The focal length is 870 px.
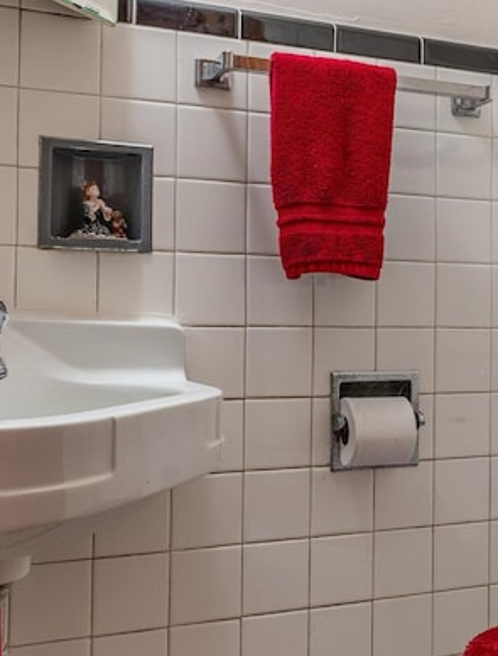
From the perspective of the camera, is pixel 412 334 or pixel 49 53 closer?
pixel 49 53

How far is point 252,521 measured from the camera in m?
1.51

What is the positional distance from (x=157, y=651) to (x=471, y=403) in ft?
2.21

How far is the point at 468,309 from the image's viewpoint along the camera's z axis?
5.29 ft

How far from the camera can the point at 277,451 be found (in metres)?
1.52

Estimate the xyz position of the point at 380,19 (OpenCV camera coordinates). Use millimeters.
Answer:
(240, -563, 1518)

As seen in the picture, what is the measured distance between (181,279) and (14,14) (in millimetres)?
491

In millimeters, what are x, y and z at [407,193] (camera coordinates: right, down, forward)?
(288, -245, 1552)

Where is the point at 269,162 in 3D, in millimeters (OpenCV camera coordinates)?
(34, -280, 1451)

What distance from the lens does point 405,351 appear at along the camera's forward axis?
1.58 metres

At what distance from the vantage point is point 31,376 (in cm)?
130

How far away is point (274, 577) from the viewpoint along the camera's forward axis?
60.5 inches

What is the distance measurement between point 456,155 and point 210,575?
0.84 metres

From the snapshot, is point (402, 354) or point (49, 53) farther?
point (402, 354)

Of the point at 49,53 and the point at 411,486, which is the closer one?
the point at 49,53

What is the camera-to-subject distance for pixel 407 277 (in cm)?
156

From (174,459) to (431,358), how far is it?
0.70 metres

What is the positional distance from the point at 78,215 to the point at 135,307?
0.57 ft

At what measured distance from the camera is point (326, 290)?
1.52 metres

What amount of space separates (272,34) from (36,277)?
1.86 feet

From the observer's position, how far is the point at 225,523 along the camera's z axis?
1.50 m
